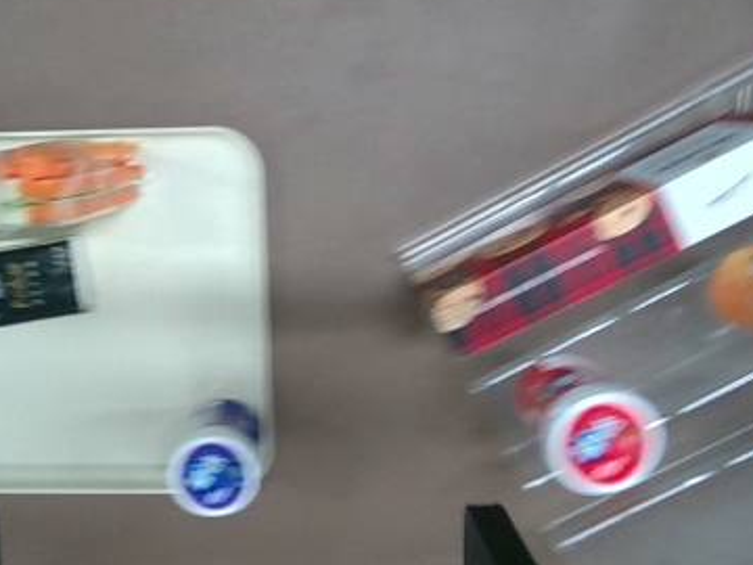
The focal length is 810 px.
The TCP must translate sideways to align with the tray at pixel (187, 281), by 2.6 inches to the left.
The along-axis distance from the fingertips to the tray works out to 16.8 inches.
